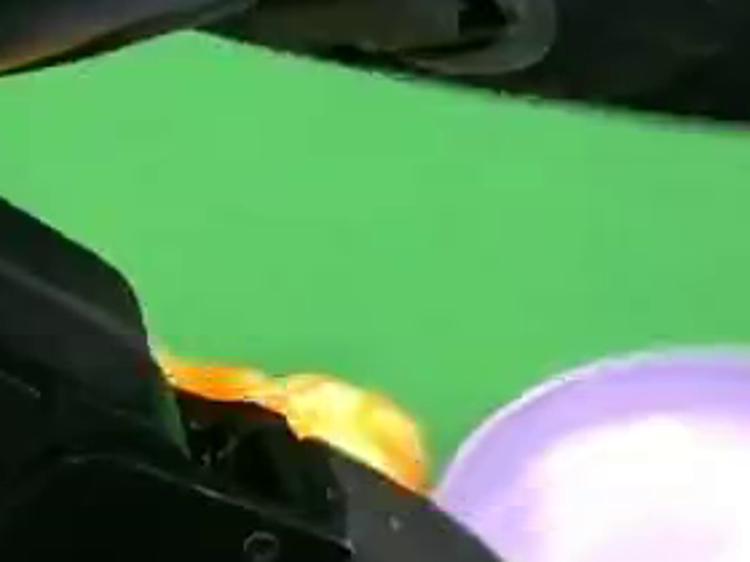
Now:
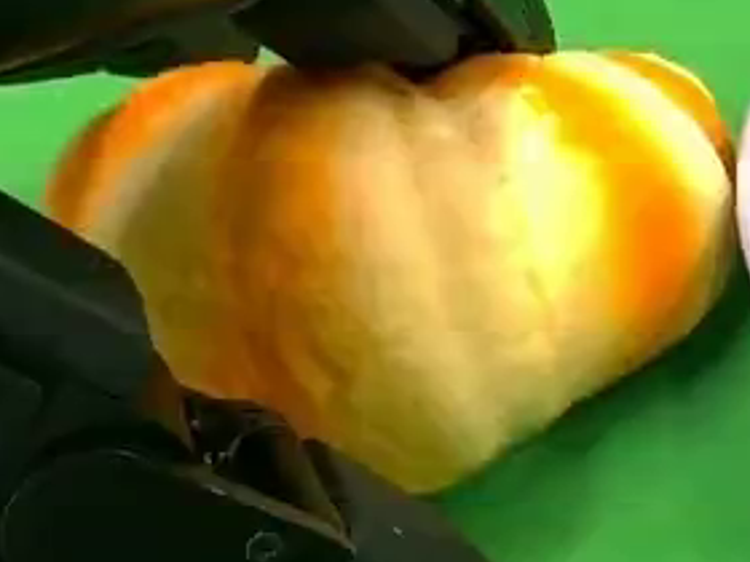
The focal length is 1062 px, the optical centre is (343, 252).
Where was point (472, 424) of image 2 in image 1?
out of view
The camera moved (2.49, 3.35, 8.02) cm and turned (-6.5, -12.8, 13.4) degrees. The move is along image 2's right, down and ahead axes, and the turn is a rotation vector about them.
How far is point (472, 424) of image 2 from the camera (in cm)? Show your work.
Match in image 1: out of view, so can't triangulate
Depth ≈ 13.1 cm
